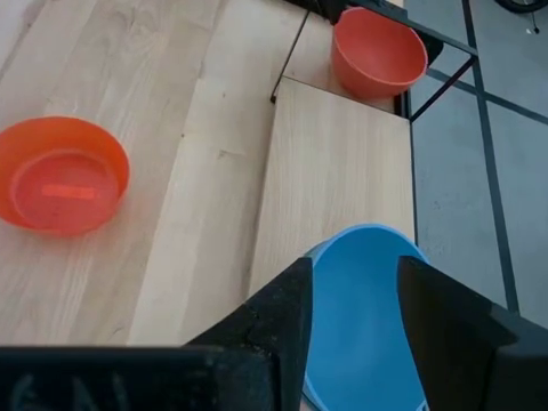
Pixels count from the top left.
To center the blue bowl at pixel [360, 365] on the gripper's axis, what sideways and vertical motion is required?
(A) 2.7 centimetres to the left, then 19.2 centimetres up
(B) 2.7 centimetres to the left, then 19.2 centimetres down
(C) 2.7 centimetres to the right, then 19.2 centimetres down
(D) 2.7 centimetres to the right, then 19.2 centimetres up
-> (C)
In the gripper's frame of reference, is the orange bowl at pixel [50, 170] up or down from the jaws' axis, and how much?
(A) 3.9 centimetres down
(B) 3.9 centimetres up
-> (A)
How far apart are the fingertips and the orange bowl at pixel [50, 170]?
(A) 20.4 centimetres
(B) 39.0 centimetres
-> (B)
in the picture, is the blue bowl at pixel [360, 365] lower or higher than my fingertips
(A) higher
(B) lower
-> (B)
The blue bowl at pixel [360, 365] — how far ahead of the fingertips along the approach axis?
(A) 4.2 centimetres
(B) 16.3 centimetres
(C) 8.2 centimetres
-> (B)
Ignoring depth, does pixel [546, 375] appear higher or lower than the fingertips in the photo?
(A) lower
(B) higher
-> (A)
